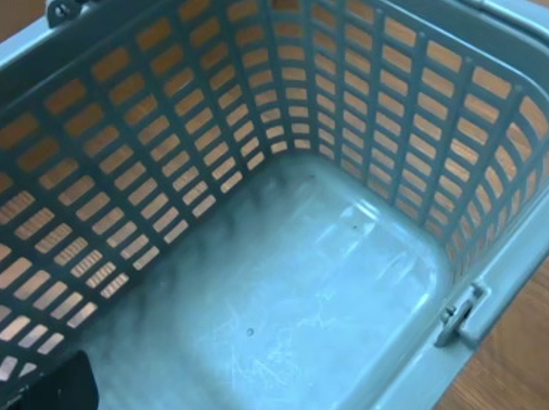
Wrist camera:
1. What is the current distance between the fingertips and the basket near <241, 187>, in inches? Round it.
I estimate 16in.
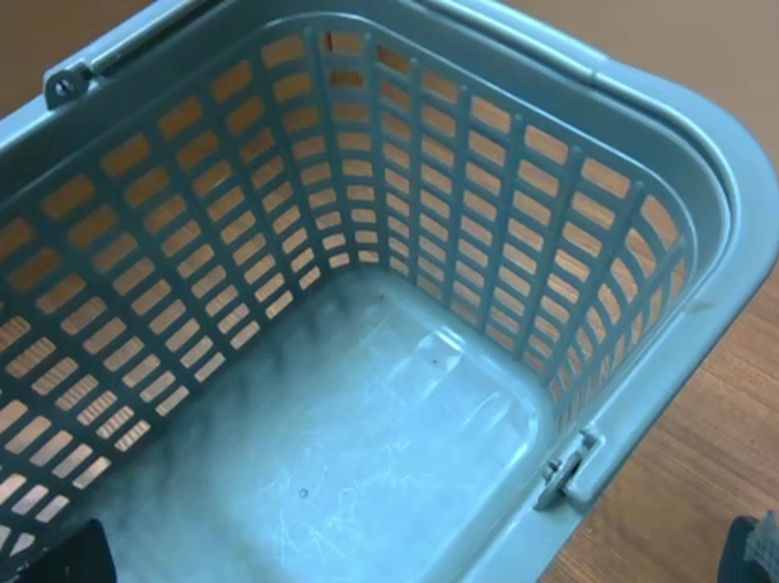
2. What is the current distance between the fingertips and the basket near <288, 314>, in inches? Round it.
I estimate 16in.
